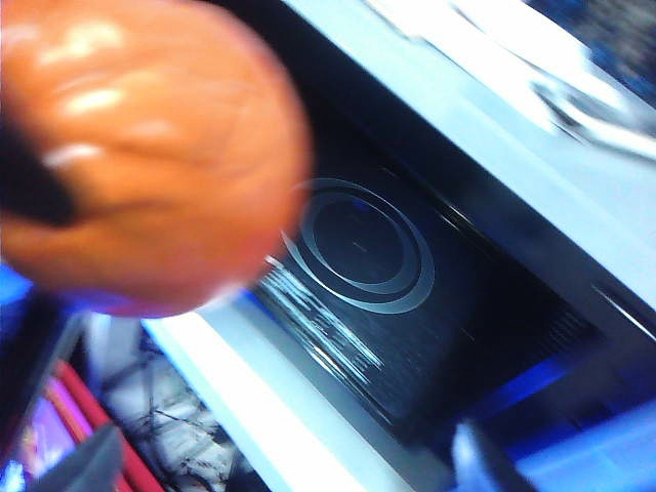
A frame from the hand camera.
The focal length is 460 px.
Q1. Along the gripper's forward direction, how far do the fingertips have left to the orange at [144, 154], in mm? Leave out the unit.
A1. 14

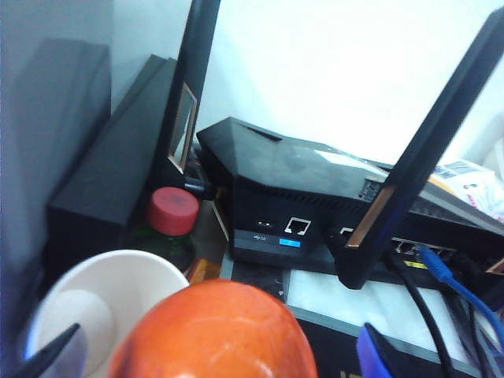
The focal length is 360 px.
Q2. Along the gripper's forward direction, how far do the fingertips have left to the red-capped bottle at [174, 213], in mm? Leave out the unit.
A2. 105

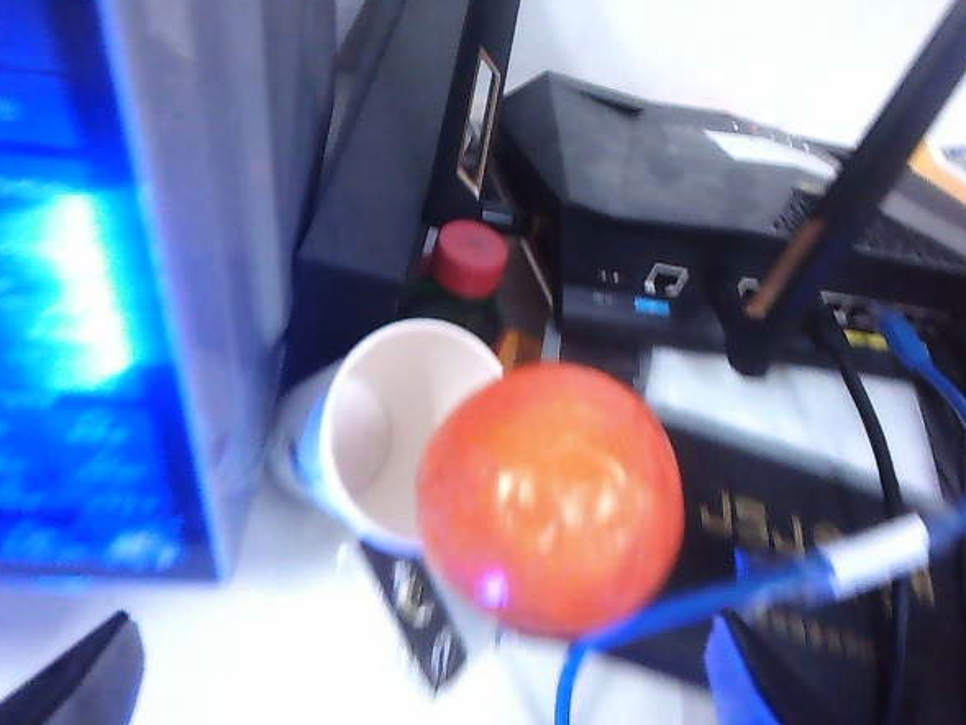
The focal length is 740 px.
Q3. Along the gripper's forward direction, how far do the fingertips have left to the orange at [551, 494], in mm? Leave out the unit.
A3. 75

